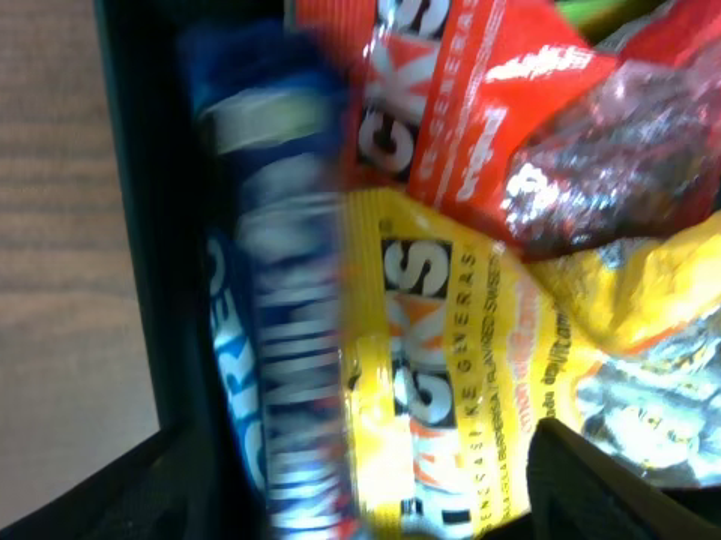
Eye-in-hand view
Query: Guess how far point (144, 260) is from the lens. I need it in cm. No need to be exact.
Result: Around 10 centimeters.
Query: Camera distance of point (702, 260), in cm? No need to be exact.
Result: Around 12 centimeters.
Query: Length of the straight line joining point (144, 260) and point (341, 215), in cm? No need to be exact.
Result: Around 4 centimeters.
Query: Is it more than 4 centimeters from the camera to point (251, 186)?
Result: Yes.
